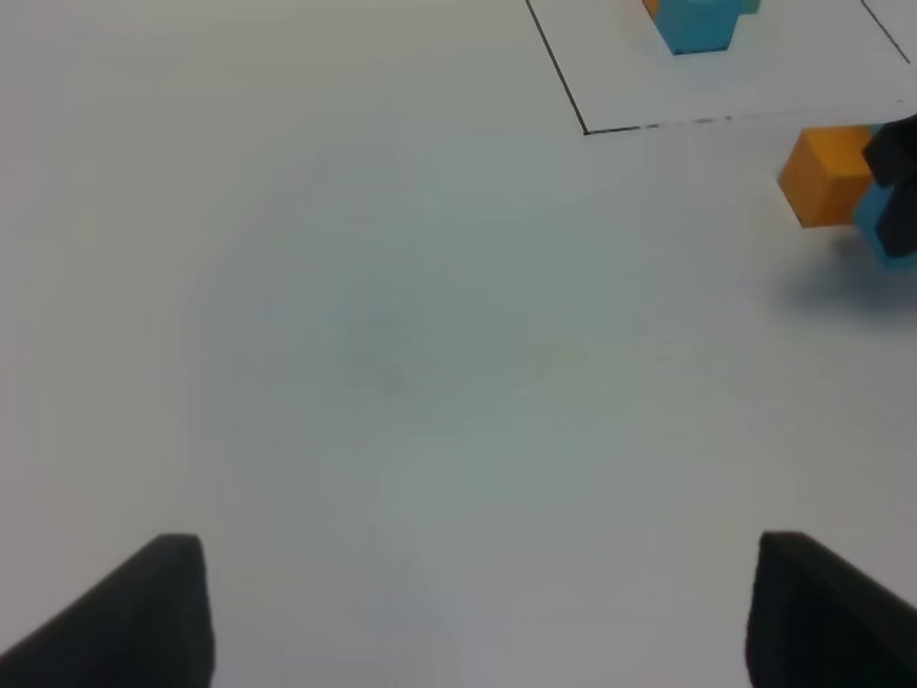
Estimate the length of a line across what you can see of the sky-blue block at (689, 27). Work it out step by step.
Actual size ~ 5.0 cm
Edges: (658, 27), (734, 27)
Apparent size = 734 - 658 = 76 px
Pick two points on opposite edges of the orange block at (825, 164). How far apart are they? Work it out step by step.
Actual size ~ 5.4 cm
Edges: (824, 128), (827, 226)
Apparent size = sqrt((827 - 824)**2 + (226 - 128)**2) = 98 px
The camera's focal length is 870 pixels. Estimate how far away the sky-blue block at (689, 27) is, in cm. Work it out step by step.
Distance from the camera = focal length * actual size / apparent size = 870 * 5.0 / 76 = 57.2 cm
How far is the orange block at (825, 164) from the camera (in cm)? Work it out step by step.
Distance from the camera = focal length * actual size / apparent size = 870 * 5.4 / 98 = 47.9 cm
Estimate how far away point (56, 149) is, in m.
0.496
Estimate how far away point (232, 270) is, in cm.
45.1
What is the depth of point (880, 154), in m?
0.391
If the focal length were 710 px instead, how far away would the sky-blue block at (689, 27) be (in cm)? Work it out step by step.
Distance from the camera = focal length * actual size / apparent size = 710 * 5.0 / 76 = 46.7 cm
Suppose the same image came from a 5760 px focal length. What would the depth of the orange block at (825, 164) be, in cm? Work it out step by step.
Distance from the camera = focal length * actual size / apparent size = 5760 * 5.4 / 98 = 317.4 cm
